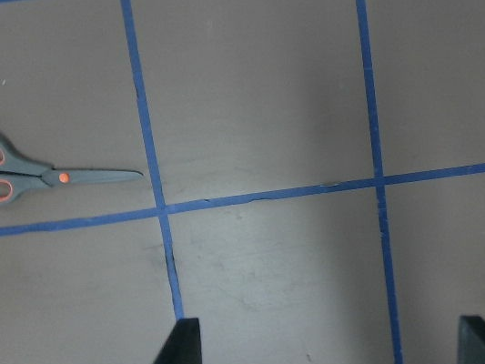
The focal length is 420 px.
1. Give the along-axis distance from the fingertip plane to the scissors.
~29.6 centimetres.
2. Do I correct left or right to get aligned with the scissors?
Left.
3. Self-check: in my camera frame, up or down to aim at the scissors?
Up.
